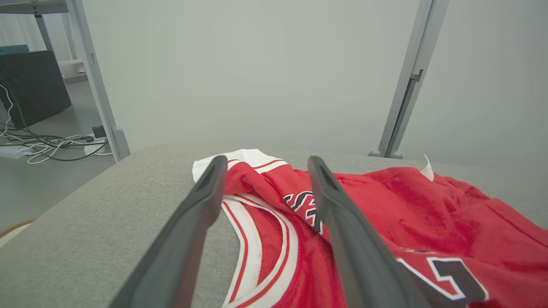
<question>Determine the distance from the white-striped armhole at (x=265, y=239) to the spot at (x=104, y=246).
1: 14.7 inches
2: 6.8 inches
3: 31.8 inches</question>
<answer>2</answer>
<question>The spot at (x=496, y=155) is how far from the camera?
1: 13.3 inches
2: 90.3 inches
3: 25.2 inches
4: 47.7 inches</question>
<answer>3</answer>
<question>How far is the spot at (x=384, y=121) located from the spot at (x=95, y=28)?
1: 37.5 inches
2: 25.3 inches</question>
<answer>1</answer>
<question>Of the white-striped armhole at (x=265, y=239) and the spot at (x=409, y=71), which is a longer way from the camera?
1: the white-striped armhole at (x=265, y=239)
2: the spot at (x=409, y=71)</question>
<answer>2</answer>
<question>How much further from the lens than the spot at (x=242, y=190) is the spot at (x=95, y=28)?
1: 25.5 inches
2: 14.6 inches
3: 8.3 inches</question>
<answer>2</answer>
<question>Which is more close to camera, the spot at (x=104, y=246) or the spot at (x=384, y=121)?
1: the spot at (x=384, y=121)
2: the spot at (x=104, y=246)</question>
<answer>2</answer>
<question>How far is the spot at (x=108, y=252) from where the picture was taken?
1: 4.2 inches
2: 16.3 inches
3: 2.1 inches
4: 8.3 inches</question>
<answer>4</answer>
